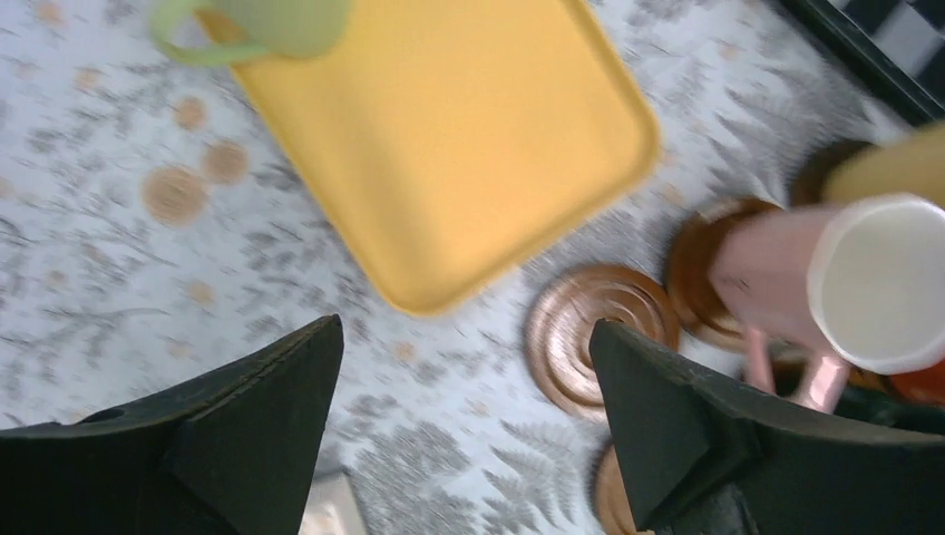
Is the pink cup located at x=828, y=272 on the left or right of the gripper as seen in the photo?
Right
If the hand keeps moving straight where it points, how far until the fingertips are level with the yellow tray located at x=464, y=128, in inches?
7.9in
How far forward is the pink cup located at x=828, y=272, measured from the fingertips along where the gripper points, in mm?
69mm
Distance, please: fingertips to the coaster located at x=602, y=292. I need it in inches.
8.0in
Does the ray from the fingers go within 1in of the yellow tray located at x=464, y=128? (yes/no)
No
